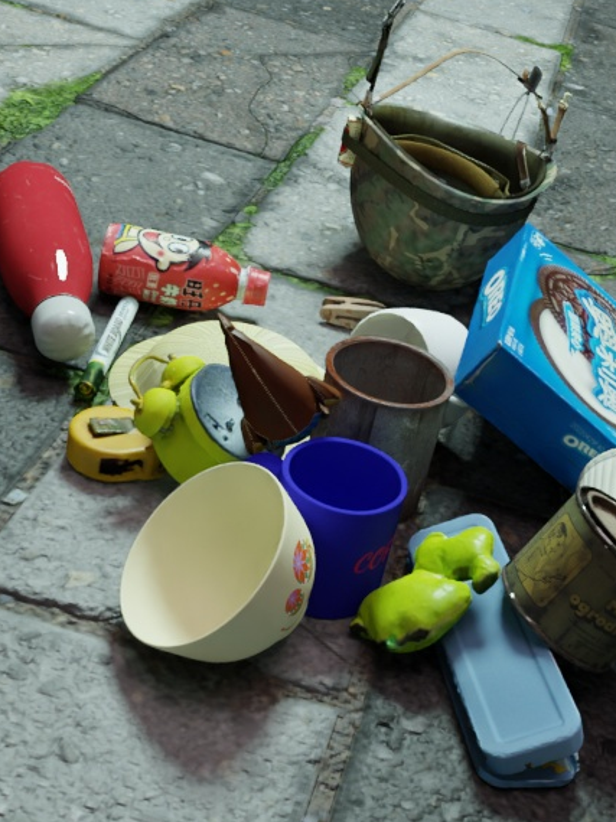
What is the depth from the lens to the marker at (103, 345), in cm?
101.9
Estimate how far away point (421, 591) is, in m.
0.796
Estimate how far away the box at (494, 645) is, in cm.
82.3
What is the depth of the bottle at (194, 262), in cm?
110.0
